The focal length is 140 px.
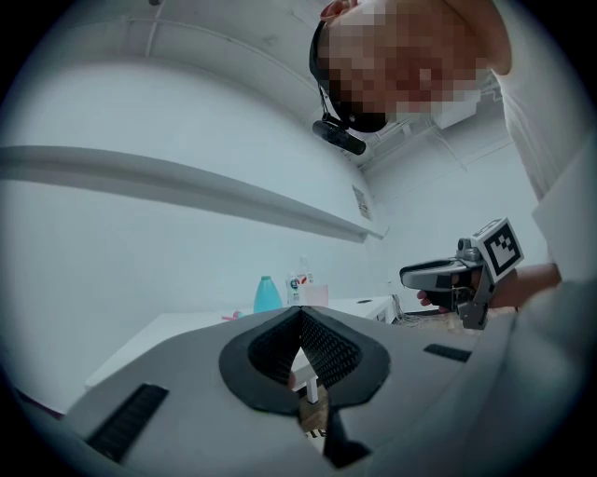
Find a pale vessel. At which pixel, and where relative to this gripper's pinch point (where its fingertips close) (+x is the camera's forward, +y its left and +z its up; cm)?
(315, 294), offset (30.9, -4.4, -12.0)

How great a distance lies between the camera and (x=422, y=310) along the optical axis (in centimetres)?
168.7

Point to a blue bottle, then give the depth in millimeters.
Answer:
(267, 294), 341 millimeters

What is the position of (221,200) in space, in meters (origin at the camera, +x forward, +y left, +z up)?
(0.842, 0.509, 0.254)

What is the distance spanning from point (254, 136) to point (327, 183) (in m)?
0.92

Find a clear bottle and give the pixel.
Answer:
(299, 279)

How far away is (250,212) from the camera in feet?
3.14

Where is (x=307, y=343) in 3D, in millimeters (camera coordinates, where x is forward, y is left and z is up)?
(89, -6, -76)

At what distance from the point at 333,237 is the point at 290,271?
0.72 metres

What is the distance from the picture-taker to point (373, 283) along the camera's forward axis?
1.86 metres

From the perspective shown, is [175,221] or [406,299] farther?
[406,299]

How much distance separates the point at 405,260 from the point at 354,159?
2194 mm

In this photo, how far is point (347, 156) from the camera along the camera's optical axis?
8.193ft

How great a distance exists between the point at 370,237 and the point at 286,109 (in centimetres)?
229.2

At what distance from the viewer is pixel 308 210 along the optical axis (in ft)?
4.04

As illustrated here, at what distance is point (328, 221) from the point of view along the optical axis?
1.50m

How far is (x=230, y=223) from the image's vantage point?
844 millimetres

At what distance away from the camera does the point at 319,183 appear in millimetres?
1406

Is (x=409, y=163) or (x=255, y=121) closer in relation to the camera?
(x=255, y=121)

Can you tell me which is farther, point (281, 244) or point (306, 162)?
point (306, 162)
